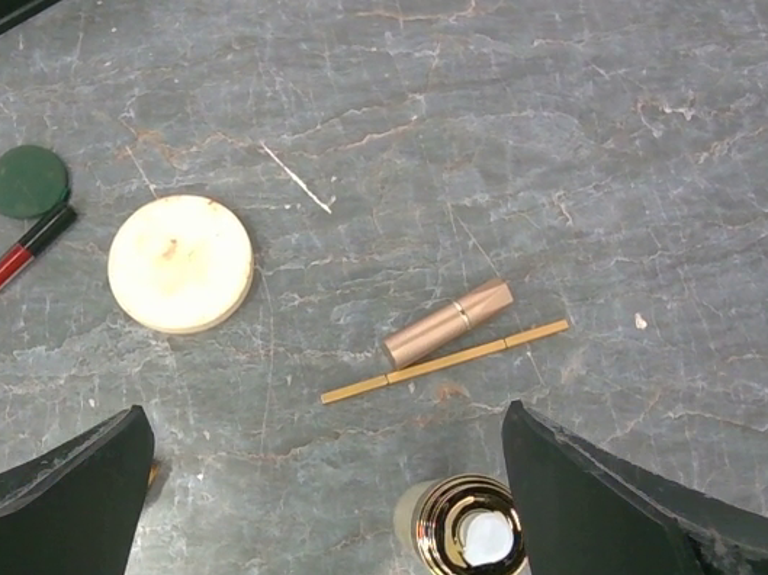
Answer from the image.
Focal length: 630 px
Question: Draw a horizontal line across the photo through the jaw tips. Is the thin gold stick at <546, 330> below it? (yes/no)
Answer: No.

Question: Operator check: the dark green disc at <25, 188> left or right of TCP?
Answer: Compared with the jaws, the dark green disc at <25, 188> is off to the left.

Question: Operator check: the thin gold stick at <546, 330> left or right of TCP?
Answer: Compared with the jaws, the thin gold stick at <546, 330> is off to the right.

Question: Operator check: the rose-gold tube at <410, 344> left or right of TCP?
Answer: Compared with the jaws, the rose-gold tube at <410, 344> is off to the right.

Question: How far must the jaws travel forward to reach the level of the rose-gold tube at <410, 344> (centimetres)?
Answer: The axial distance from the jaws to the rose-gold tube at <410, 344> is 14.9 cm.

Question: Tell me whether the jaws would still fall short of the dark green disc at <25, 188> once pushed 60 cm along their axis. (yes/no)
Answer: no

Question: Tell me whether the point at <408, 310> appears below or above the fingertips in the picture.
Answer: In the picture, the point at <408, 310> is above the fingertips.

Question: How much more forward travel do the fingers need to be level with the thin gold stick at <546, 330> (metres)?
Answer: Along the tool axis, the thin gold stick at <546, 330> sits beyond the tool tip by 0.164 m.

